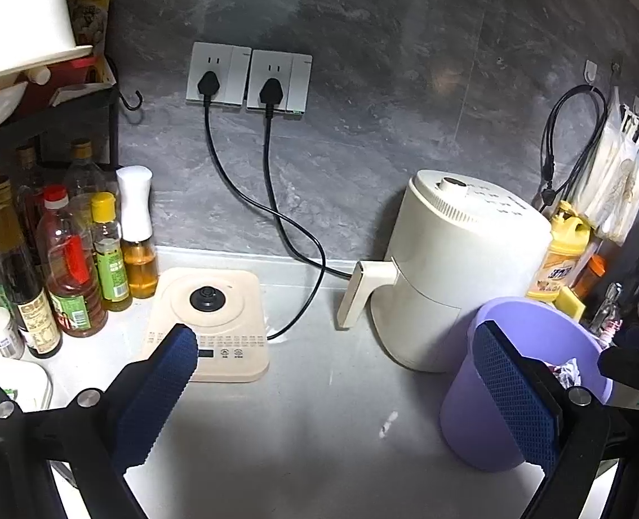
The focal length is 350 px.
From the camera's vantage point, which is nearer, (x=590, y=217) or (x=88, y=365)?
(x=88, y=365)

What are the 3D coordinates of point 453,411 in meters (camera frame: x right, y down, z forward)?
(0.161, 0.189, 0.373)

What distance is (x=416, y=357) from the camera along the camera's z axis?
0.473 m

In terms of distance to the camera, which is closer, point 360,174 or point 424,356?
point 424,356

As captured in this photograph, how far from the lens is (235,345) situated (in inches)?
17.64

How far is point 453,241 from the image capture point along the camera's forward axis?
38.3cm

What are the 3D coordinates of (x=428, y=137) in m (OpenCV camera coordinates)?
(0.179, -0.200, 0.526)

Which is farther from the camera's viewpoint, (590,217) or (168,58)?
(590,217)

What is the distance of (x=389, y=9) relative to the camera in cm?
40.4

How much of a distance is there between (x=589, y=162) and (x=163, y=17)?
83.6 centimetres

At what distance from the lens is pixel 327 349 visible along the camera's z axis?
51.0 centimetres

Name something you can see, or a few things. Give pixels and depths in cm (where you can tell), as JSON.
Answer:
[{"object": "beige induction cooker", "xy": [209, 329], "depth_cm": 46.3}, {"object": "bin", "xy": [502, 425]}, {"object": "small white scrap", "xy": [386, 424], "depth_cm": 40.7}]

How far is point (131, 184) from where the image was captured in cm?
42.2

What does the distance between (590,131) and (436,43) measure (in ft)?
1.415

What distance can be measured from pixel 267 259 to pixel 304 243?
7.0 cm

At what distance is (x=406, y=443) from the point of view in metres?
0.384

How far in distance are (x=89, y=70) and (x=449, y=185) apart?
0.525 meters

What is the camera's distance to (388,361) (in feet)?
1.662
